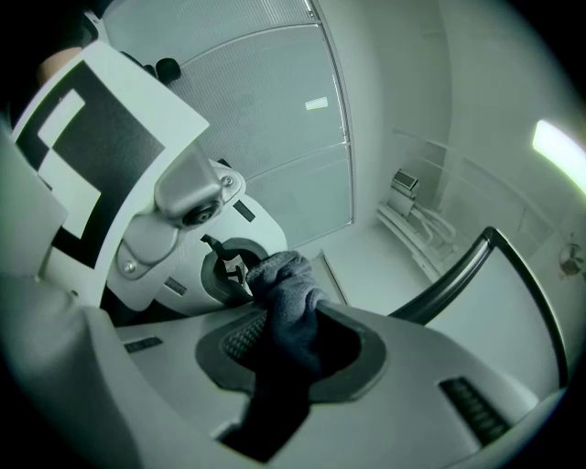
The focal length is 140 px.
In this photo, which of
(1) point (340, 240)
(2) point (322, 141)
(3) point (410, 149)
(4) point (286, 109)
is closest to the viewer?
(4) point (286, 109)

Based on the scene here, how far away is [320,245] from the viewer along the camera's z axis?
2065mm

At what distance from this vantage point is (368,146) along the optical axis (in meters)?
1.20

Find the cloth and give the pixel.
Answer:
(291, 303)

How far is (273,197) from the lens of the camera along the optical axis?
4.529 feet

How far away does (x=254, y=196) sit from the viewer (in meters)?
1.32

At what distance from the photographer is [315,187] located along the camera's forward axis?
4.670 feet

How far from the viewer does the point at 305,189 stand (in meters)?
1.41

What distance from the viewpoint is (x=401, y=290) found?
4.411 ft

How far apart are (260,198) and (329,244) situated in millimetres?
1286

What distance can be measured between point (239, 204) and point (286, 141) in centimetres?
121.7

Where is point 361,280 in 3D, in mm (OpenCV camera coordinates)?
(888, 642, 1632)

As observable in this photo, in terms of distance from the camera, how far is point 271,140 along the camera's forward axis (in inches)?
40.27

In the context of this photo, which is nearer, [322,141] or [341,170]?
[322,141]

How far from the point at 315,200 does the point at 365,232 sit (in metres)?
1.10

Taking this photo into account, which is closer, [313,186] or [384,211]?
[313,186]

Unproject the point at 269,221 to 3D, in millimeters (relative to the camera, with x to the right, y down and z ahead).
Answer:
(-18, -8, 107)

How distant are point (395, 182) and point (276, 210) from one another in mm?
1576
